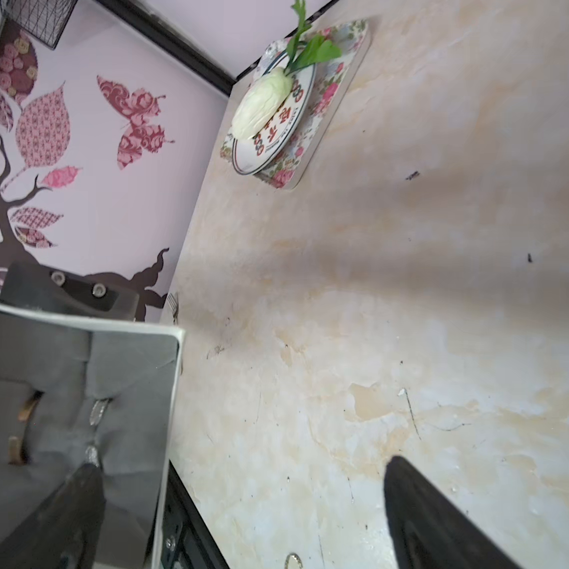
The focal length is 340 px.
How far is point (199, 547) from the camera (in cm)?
41.2
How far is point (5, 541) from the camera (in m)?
0.067
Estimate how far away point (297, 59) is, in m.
0.482
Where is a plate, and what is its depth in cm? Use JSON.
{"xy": [254, 153], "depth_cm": 57.2}
